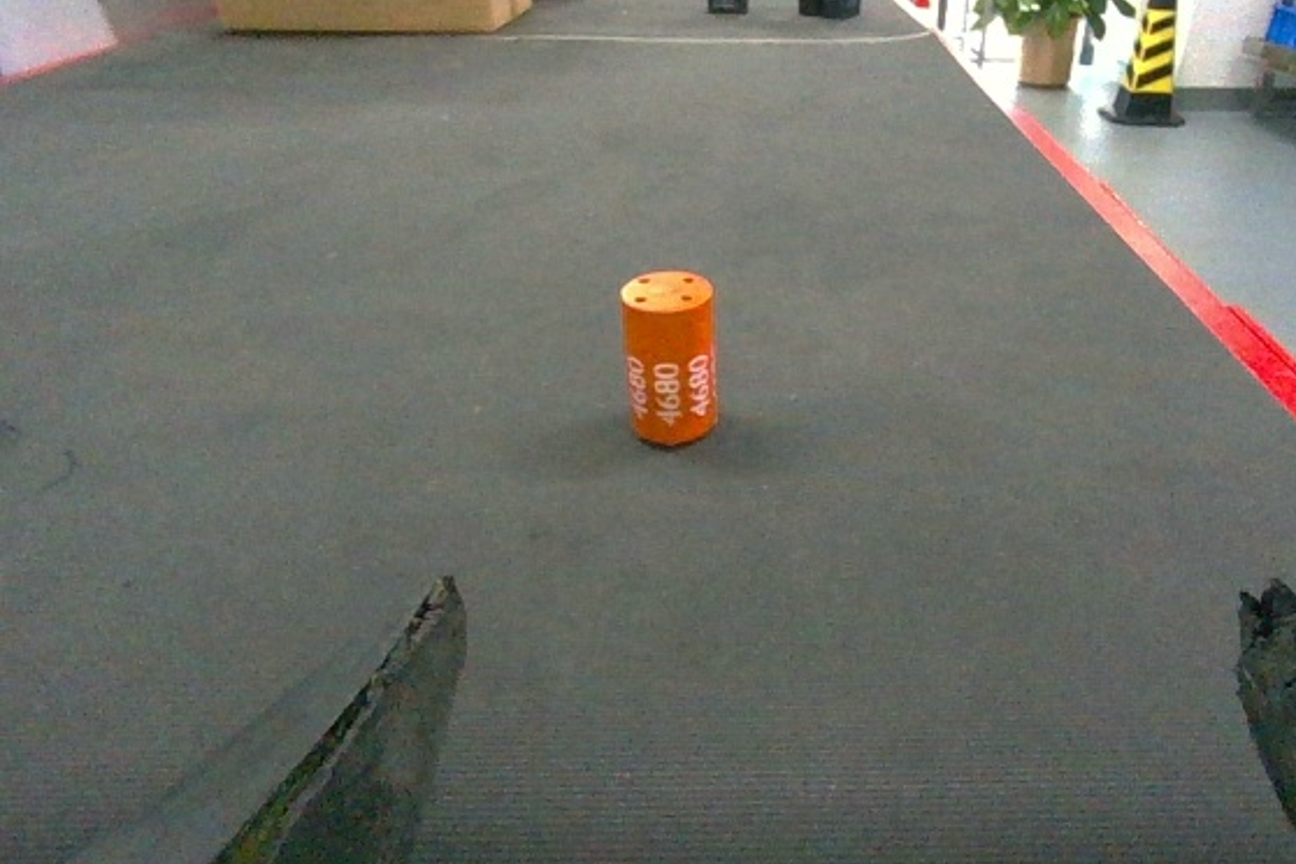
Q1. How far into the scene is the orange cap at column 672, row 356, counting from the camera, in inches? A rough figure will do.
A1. 17 in.

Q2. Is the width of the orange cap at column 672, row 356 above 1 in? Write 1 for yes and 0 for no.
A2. 1

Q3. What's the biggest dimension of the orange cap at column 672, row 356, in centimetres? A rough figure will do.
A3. 9 cm.

